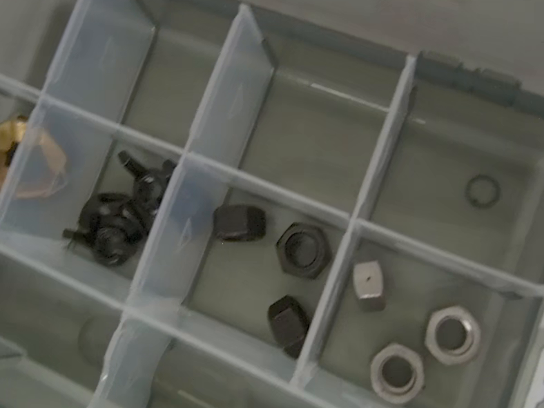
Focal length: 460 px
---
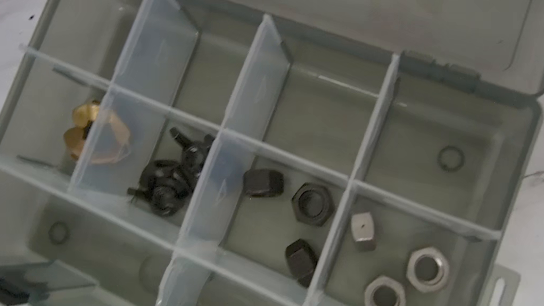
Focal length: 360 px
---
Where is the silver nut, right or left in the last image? Right
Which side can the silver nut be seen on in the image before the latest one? Right
